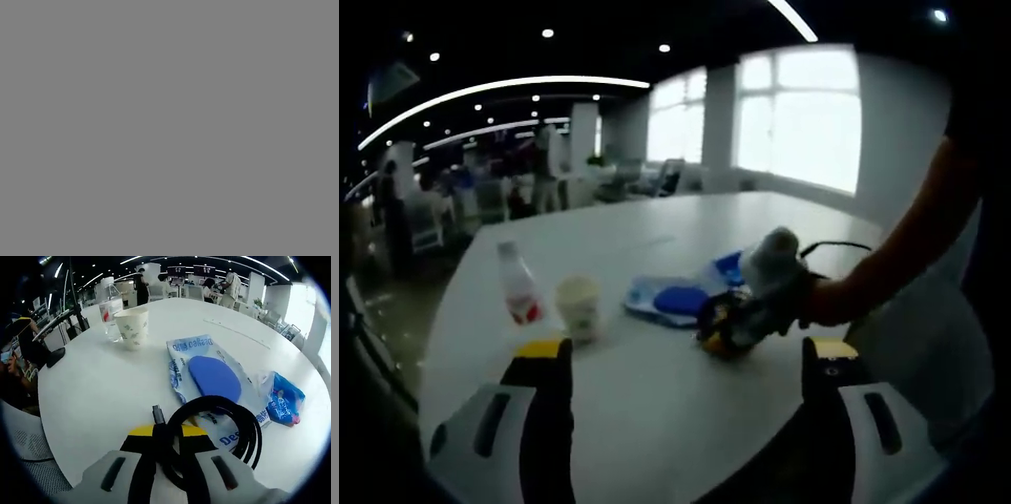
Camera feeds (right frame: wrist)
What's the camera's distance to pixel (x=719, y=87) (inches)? Estimated at 106.2 in.
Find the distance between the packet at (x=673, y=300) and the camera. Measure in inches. Around 15.7 in.
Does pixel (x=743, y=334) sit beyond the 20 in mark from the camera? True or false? False.
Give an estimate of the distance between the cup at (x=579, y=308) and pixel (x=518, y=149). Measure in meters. I'd say 2.899 m.
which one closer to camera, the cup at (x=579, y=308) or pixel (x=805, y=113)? The cup at (x=579, y=308) is nearer.
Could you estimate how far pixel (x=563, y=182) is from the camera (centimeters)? Roughly 269.8 cm.
